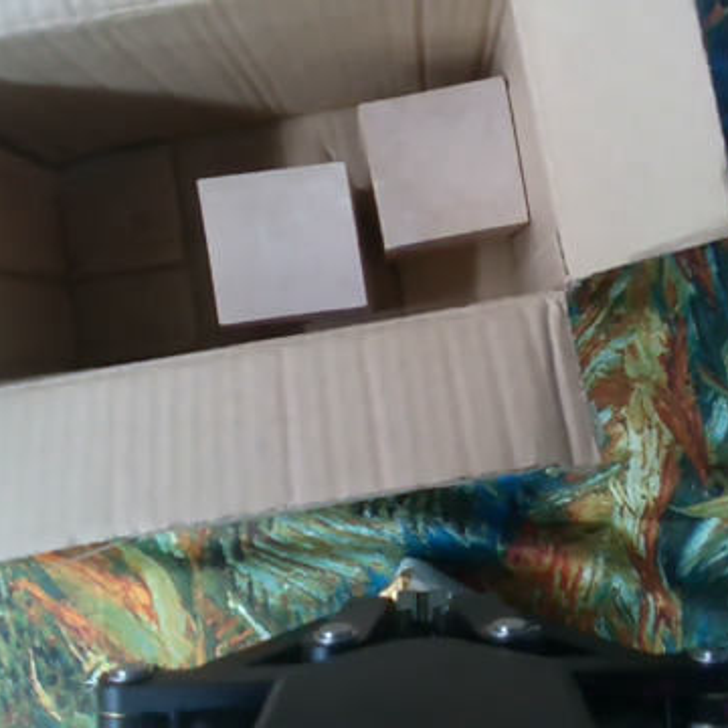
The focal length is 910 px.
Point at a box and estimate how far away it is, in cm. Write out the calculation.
Location: (435, 132)
Opposite edges: (430, 92), (459, 241)
Size in pixels = sqrt((459 - 430)^2 + (241 - 92)^2) = 152 px
Real size ≈ 5.9 cm
Depth = focal length * real size / size in pixels = 910 * 5.9 / 152 = 35.3 cm
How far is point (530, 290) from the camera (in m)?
0.37
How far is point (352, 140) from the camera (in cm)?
42.3
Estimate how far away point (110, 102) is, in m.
0.36
